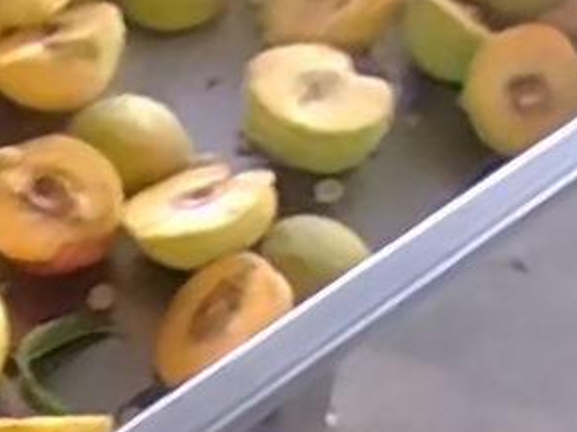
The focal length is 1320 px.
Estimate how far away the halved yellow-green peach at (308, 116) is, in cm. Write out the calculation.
Edges: (241, 108), (394, 108)
True size ≈ 6.7 cm
Apparent size = 394 - 241 = 153 px
Distance = focal length * true size / apparent size = 1320 * 6.7 / 153 = 57.8 cm
